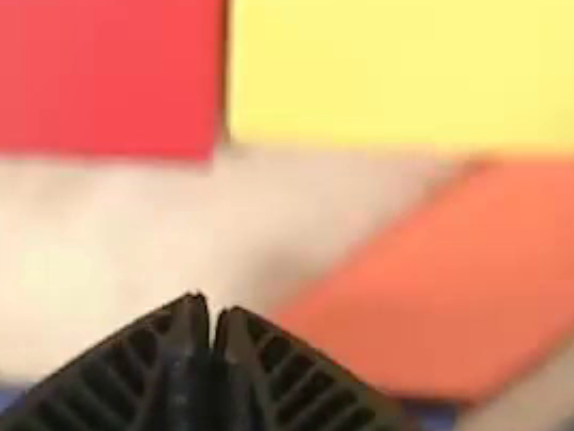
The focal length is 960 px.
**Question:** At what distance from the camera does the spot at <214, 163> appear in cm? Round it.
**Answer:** 13 centimeters

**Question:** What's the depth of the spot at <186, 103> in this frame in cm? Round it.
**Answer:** 12 centimeters

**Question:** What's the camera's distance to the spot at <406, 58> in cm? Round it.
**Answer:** 12 centimeters

